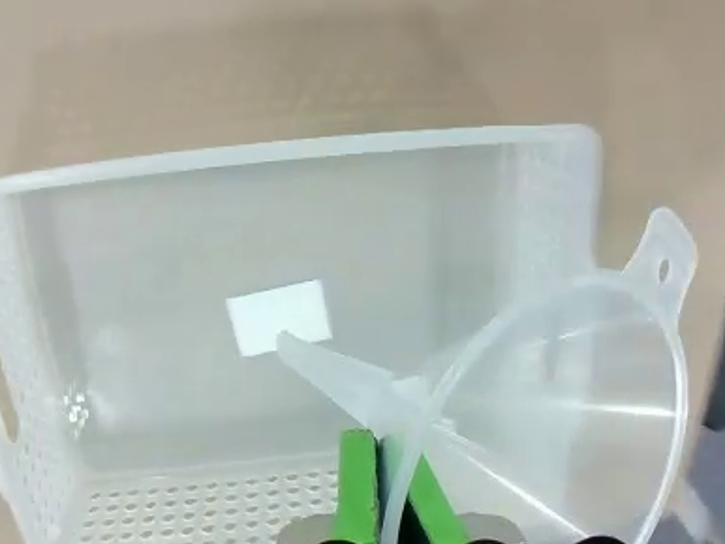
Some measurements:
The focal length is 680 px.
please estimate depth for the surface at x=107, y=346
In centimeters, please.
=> 35.2 cm
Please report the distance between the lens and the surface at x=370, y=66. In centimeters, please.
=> 32.2 cm
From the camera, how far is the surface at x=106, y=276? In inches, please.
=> 13.4 in
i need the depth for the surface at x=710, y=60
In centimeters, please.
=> 34.0 cm
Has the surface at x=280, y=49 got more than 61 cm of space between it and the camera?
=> No
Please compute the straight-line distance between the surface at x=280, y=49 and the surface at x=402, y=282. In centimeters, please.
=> 13.7 cm
